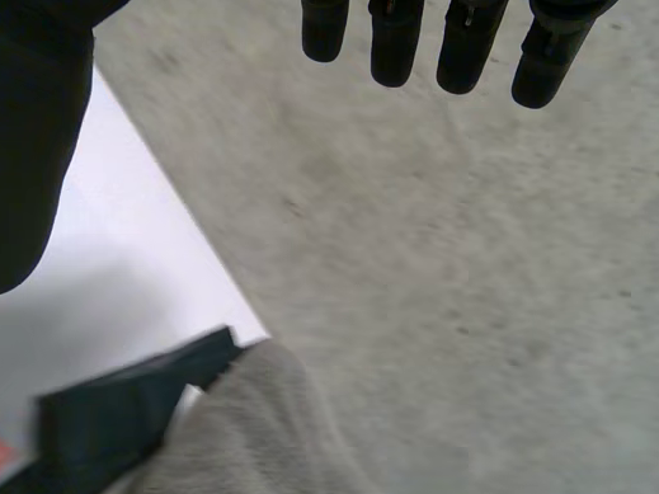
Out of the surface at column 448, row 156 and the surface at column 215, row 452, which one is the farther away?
the surface at column 448, row 156
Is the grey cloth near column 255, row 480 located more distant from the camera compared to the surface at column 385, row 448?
nope
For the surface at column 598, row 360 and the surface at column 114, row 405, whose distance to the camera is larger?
the surface at column 598, row 360
